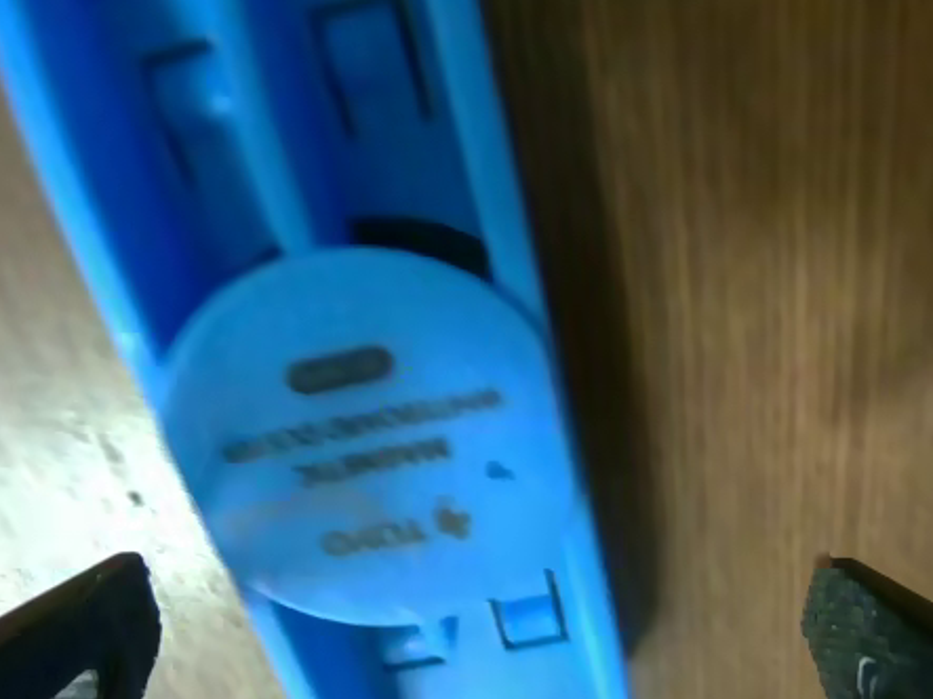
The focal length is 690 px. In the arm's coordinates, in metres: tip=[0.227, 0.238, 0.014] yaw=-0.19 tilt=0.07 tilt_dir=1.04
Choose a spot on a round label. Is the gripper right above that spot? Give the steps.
Round label: pixel (371, 451)
Spot straight below the gripper: (485, 589)
Gap right in the picture ≈ -0.014 m
Gap up in the picture ≈ 0.023 m
Picture right, in the arm's axes = (cos(yaw), sin(yaw)) = (cos(-0.19), sin(-0.19)) = (0.982, -0.189)
Picture up, in the arm's axes = (-sin(yaw), cos(yaw)) = (0.189, 0.982)
Move = gap right · picture right + gap up · picture up = -0.014 · (0.982, -0.189) + 0.023 · (0.189, 0.982) = (-0.009, 0.025) m
New position = tip + move = (0.227, 0.238) + (-0.009, 0.025) = (0.218, 0.263) m
Distance to move = √((-0.009)² + 0.025²) = 0.027 m
Lined up (within 0.02 m)? 0.027 ≥ 0.02, so no
